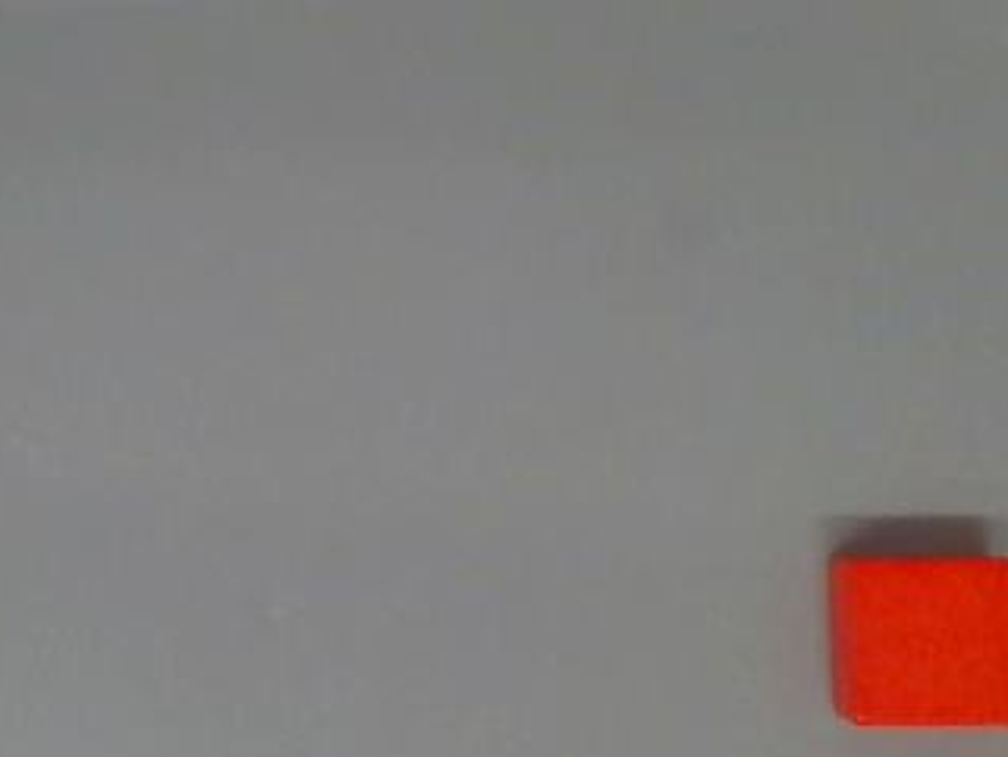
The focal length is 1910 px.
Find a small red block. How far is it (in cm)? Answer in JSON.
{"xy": [927, 658], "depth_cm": 50.9}
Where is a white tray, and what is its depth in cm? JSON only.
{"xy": [133, 259], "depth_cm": 54.1}
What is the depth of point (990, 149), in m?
0.540
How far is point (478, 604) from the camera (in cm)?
53.2
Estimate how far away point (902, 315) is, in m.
0.537
